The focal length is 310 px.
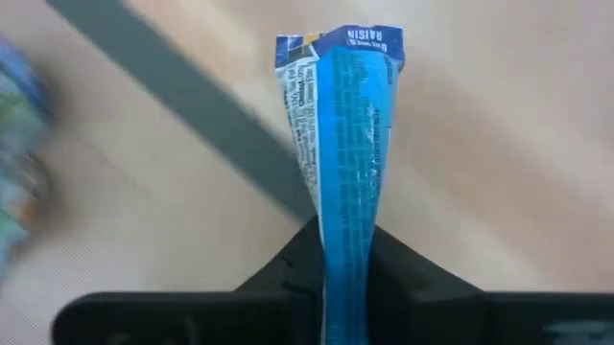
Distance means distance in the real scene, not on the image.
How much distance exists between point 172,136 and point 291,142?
0.058m

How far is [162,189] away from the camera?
0.152 meters

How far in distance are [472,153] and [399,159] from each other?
0.032m

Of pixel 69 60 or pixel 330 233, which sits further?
pixel 69 60

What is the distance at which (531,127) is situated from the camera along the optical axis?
0.133 meters

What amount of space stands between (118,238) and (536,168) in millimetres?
200

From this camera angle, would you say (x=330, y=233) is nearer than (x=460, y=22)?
Yes

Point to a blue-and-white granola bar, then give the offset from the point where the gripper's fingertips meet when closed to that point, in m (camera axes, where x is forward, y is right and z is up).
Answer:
[344, 125], offset (-0.025, 0.000, 0.032)

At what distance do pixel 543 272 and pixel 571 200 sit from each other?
0.111 feet

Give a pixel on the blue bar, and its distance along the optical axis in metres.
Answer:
(345, 251), 0.079 metres

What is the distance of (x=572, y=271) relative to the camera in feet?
0.446

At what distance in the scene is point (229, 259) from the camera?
0.497 ft

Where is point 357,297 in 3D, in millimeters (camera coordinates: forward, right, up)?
(79, 13, -31)

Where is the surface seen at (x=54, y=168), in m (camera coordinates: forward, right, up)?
(0.157, -0.129, 0.003)

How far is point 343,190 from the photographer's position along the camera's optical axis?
0.268 feet

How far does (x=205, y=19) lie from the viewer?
0.470 ft

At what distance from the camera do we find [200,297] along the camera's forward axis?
0.113 feet

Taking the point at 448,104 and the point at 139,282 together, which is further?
the point at 139,282

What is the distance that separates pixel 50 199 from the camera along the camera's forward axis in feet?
0.520
